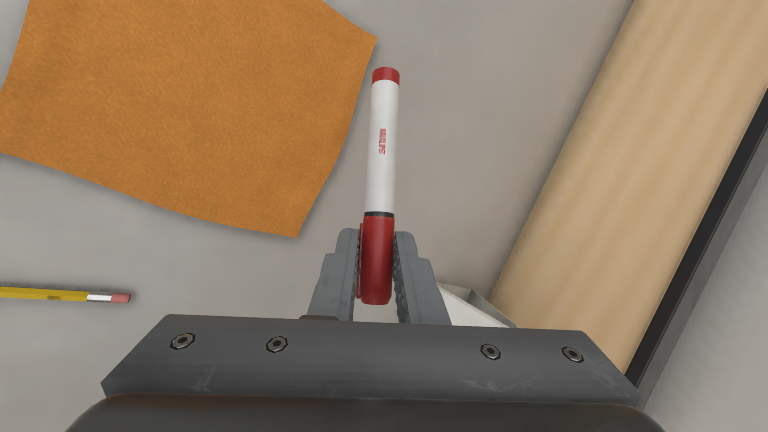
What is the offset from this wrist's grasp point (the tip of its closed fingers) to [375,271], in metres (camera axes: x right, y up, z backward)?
(0.000, -0.012, 0.014)

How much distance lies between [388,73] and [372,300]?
129mm

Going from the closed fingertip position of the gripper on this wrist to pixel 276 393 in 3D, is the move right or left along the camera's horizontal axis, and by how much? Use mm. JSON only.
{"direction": "left", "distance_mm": 17}

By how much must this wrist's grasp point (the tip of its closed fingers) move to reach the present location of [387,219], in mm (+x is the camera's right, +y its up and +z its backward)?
(7, 15, 9)

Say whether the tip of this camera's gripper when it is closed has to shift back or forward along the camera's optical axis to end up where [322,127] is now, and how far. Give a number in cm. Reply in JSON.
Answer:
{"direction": "forward", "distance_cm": 9.1}

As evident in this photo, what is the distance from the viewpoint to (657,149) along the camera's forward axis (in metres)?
0.323

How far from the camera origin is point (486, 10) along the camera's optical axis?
0.308m

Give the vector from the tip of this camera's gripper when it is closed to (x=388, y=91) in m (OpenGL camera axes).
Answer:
(0.007, 0.089, -0.002)

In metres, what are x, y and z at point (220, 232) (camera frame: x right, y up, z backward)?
(-0.139, -0.014, -0.241)

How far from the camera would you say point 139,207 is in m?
0.213

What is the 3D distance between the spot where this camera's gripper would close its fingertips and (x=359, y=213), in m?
0.136

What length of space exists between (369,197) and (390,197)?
1.2 cm

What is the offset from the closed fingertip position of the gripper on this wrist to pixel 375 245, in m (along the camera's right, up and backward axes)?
(0.000, 0.001, 0.012)

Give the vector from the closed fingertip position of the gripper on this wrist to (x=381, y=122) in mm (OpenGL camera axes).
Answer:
(3, 70, 1)

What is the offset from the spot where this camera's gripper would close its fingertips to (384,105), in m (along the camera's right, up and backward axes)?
(0.005, 0.080, 0.000)

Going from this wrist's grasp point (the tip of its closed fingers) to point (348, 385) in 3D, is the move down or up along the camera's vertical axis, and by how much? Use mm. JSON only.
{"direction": "down", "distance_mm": 18}

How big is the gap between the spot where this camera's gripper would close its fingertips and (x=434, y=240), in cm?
19.9

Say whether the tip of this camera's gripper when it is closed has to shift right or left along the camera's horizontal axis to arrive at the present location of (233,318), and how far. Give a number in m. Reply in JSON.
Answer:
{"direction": "left", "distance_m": 0.033}

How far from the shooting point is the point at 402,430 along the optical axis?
0.163 ft

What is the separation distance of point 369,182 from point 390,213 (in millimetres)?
21
